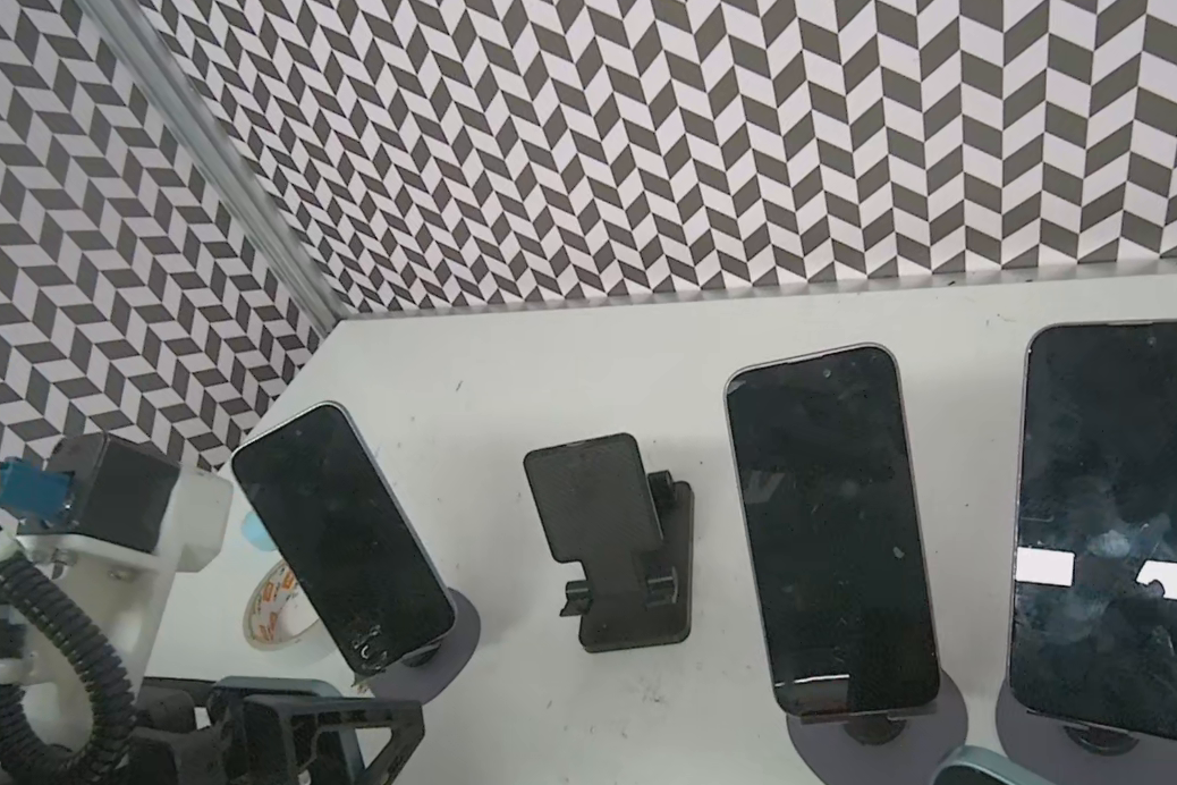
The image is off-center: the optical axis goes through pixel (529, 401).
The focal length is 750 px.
- camera frame is x right, y down, z forward. where is the dark phone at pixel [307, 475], in cm?
= (-17.2, 1.4, 42.5)
